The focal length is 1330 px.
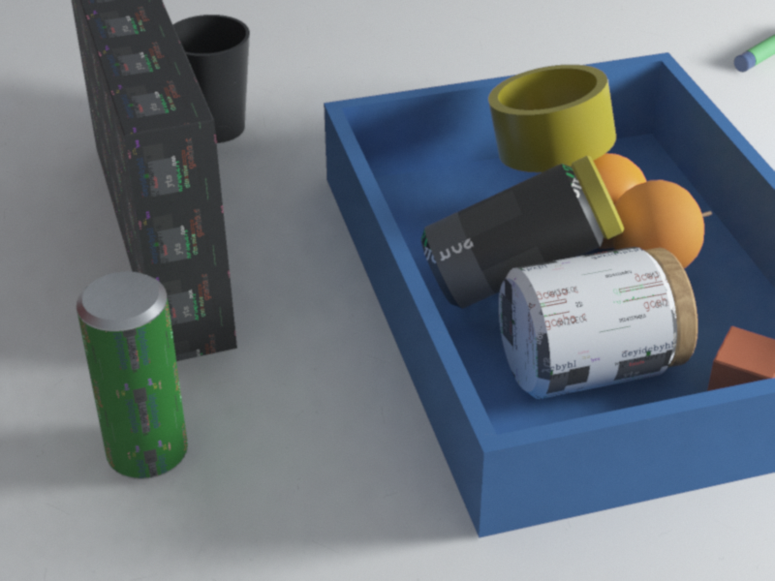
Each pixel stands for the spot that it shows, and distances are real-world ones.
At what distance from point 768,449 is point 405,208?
0.367m

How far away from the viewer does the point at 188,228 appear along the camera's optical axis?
868 millimetres

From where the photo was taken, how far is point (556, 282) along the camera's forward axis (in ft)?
2.812

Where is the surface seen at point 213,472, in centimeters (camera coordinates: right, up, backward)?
(-11.2, -11.7, -85.4)

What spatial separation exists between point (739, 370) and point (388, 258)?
24.7 cm

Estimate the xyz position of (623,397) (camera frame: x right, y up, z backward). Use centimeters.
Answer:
(16.0, -7.3, -90.1)

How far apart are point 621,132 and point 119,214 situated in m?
0.435

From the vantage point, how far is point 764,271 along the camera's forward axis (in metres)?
1.001

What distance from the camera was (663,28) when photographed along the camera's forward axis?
4.299 feet

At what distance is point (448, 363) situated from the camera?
82.2 cm

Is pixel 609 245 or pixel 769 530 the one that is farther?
pixel 609 245

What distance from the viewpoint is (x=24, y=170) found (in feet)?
3.679

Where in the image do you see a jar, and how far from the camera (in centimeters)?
(520, 230), 90.2 centimeters

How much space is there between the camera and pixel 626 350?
857 millimetres

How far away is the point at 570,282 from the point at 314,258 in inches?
9.61

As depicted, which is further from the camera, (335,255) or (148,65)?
(335,255)

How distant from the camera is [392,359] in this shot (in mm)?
936

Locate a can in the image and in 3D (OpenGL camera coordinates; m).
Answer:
(134,373), at (-0.150, -0.049, -0.786)

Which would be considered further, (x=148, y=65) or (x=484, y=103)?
(x=484, y=103)
